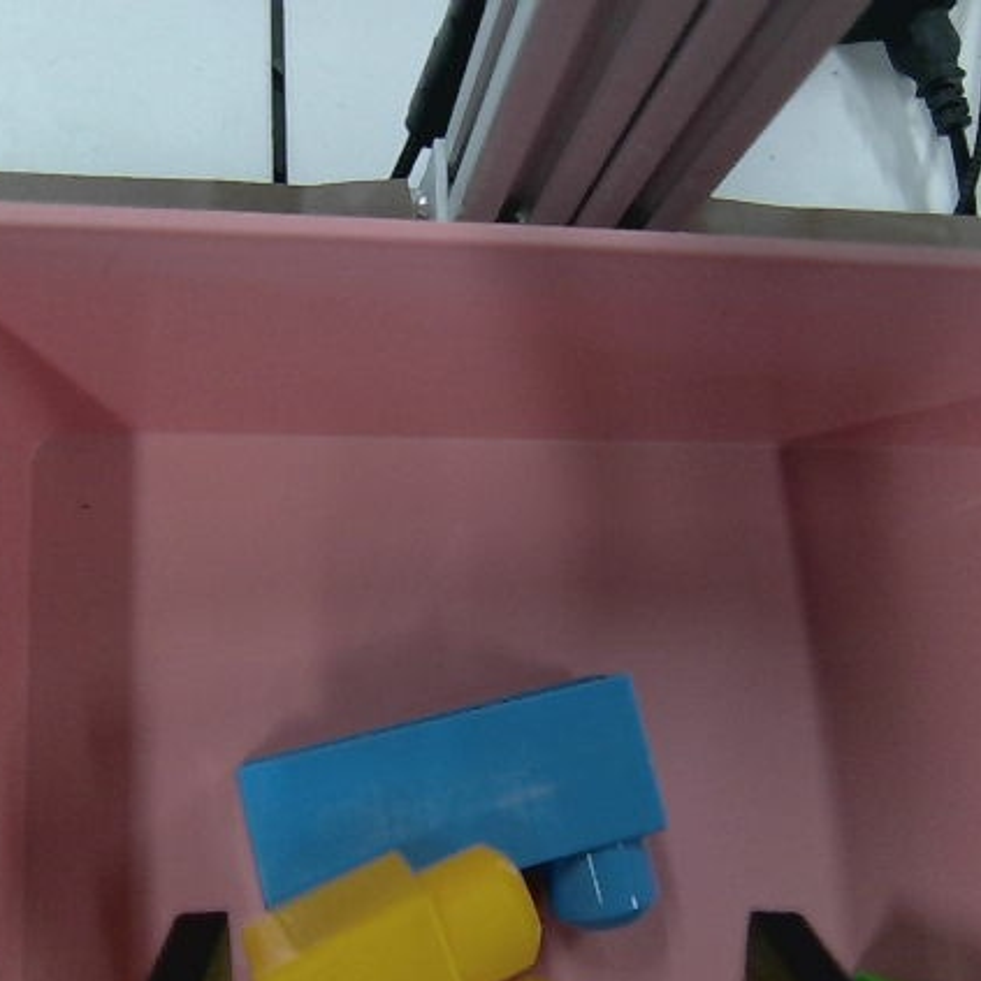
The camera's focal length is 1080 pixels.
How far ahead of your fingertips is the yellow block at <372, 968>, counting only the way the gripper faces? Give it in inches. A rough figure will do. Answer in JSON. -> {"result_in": 3}
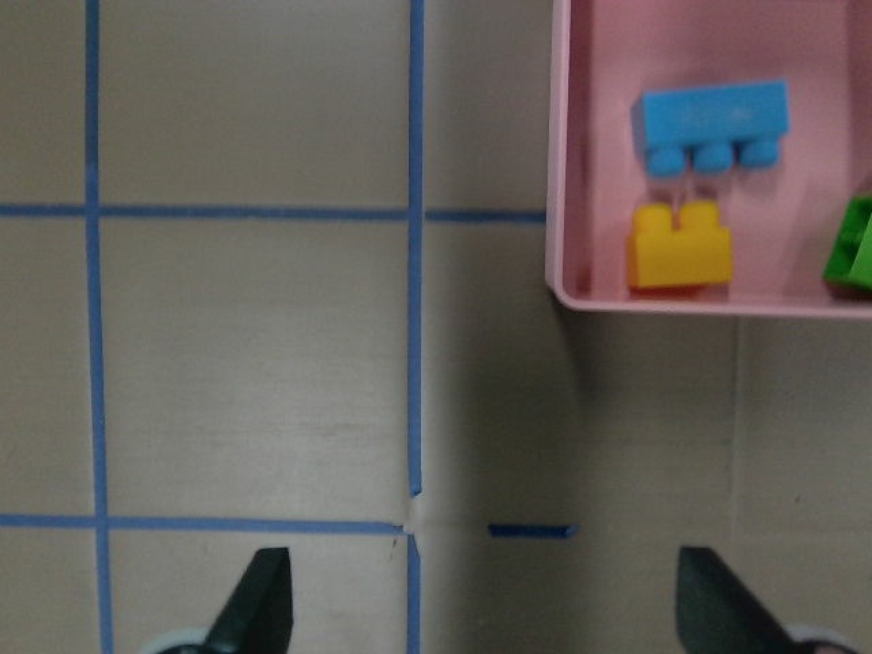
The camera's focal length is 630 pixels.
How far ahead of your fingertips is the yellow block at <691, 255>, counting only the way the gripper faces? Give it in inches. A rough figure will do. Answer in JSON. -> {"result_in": 11}
